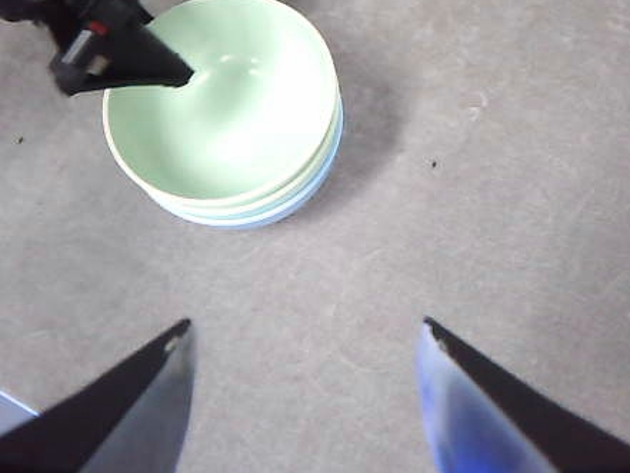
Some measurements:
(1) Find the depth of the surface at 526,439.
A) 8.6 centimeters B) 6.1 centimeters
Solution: A)
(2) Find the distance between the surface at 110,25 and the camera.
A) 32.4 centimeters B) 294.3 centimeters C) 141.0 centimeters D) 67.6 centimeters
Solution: A)
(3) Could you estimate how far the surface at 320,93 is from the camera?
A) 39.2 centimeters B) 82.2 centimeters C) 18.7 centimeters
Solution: A)
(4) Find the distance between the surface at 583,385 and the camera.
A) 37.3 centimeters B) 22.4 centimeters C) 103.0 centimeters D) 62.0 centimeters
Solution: A)
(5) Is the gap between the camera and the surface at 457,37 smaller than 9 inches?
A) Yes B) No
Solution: B)
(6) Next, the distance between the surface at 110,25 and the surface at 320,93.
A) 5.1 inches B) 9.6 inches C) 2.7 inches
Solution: A)
